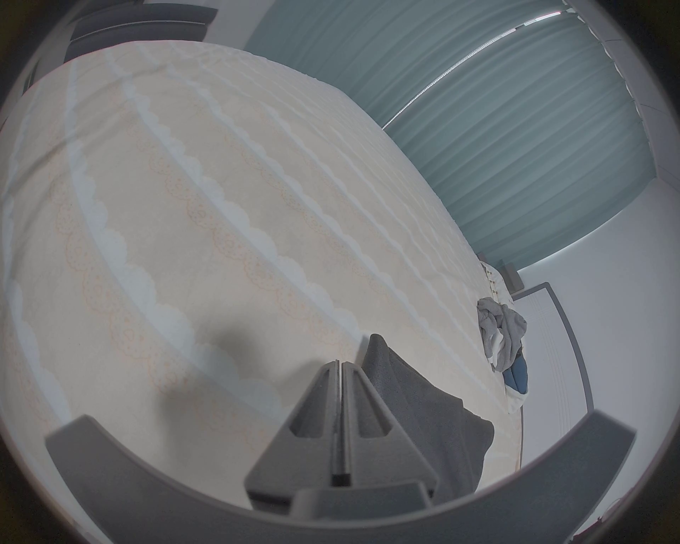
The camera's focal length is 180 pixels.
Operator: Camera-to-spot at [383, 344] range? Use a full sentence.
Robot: The photo places the spot at [383, 344] at a depth of 14.9 cm.
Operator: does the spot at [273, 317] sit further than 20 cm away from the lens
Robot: nope
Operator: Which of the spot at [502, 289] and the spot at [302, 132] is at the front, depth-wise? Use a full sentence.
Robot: Measured from the camera, the closer of the spot at [502, 289] and the spot at [302, 132] is the spot at [302, 132].
